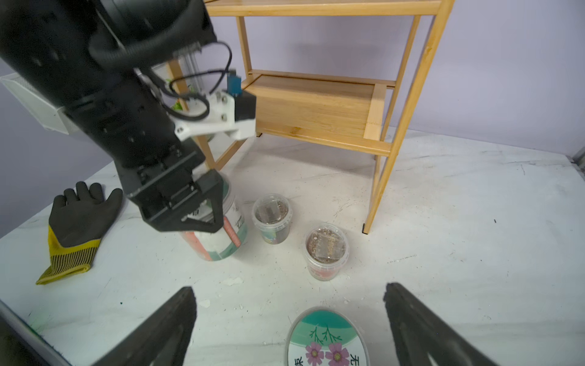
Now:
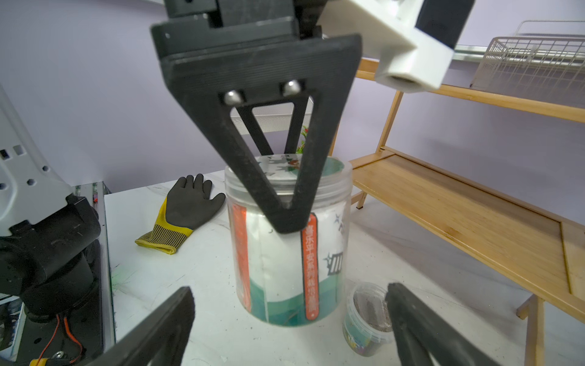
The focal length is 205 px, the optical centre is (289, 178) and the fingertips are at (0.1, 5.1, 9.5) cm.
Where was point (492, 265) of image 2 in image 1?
[321, 142]
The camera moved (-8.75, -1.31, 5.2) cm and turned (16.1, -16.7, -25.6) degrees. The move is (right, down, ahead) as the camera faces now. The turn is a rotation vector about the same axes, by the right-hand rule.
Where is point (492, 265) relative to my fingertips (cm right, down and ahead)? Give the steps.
Match in image 1: (321, 142)
Lens distortion: small
Corrected for the turn = (321, 142) rotated by (-16.1, 16.7, 25.6) degrees = (386, 231)
Parallax in x = 386 − 492 = -106 px
Pixels from centre = 386 − 289 = 97 px
Depth = (focal length × move right − pixels from centre × move ahead) / parallax = (205 × (-8.75) − 97 × 5.2) / (-106) = (-1793.75 − 504.4) / (-106) = -2298.15 / (-106) = 21.7 cm
Right of the camera ≈ 21.5 cm
Down from the camera ≈ 8.6 cm
Offset = (right, down, depth) − fingertips = (21.5, 8.6, 21.7) − (0.1, 5.1, 9.5) = (21.4, 3.5, 12.2) cm
If I closed now, would that point be between the fingertips? no
